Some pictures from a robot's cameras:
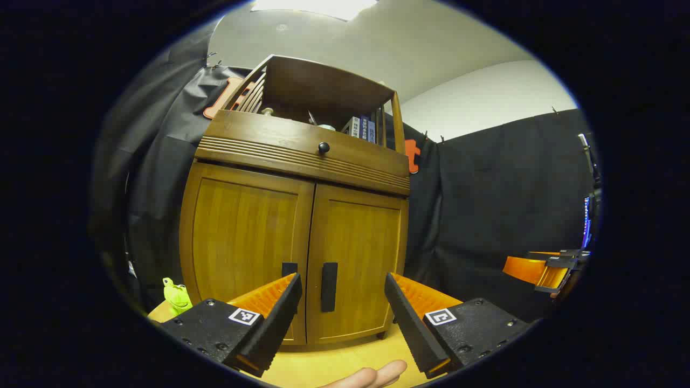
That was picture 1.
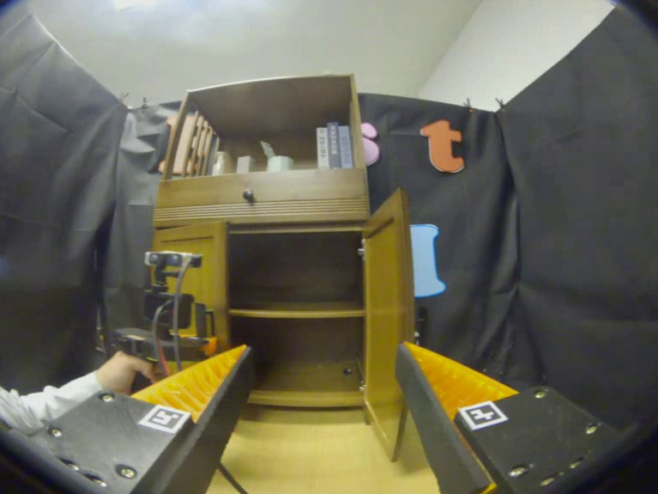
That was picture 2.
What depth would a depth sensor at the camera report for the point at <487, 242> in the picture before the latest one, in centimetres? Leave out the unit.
69.4
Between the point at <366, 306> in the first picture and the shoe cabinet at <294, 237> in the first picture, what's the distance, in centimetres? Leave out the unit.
27.0
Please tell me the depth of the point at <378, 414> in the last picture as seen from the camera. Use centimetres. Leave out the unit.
39.4
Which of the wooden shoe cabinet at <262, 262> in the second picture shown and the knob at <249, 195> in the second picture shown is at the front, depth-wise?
knob
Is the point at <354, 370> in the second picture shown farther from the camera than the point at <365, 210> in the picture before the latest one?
yes
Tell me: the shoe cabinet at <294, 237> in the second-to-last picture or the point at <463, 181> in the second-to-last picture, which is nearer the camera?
shoe cabinet at <294, 237> in the second-to-last picture
